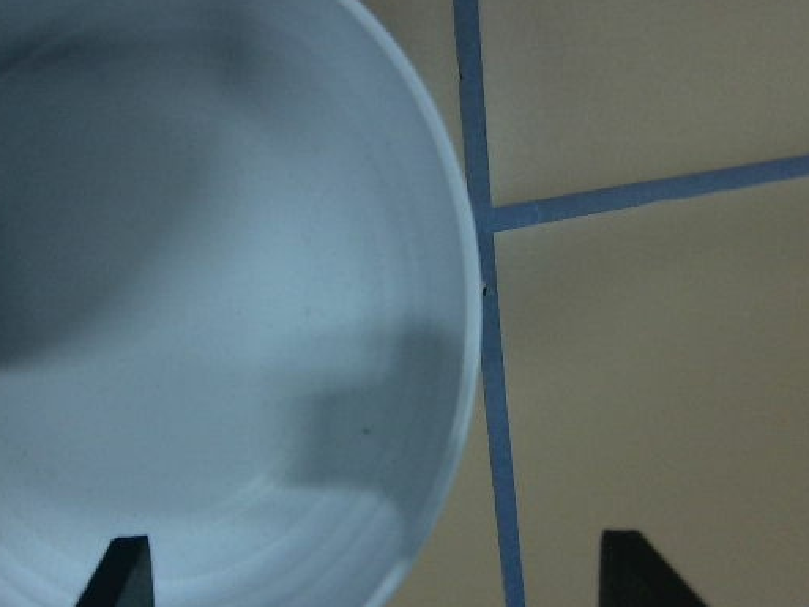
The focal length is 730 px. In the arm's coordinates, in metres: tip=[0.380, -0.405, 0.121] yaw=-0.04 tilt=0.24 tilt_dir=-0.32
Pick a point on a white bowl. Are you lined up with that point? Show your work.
White bowl: at (150, 271)
Going straight down, the gripper lands at: (370, 545)
Error right in the image ≈ -0.044 m
Error up in the image ≈ 0.052 m
Image right, in the arm's axes = (cos(yaw), sin(yaw)) = (cos(-0.04), sin(-0.04)) = (0.999, -0.040)
Image up, in the arm's axes = (-sin(yaw), cos(yaw)) = (0.040, 0.999)
Move = error right * image right + error up * image up = -0.044 * (0.999, -0.040) + 0.052 * (0.040, 0.999) = (-0.042, 0.054) m
New position = tip + move = (0.380, -0.405) + (-0.042, 0.054) = (0.338, -0.351) m
Length of the move = sqrt((-0.042)^2 + 0.054^2) = 0.068 m
Lined up (within 0.02 m)? 0.068 >= 0.02, so no
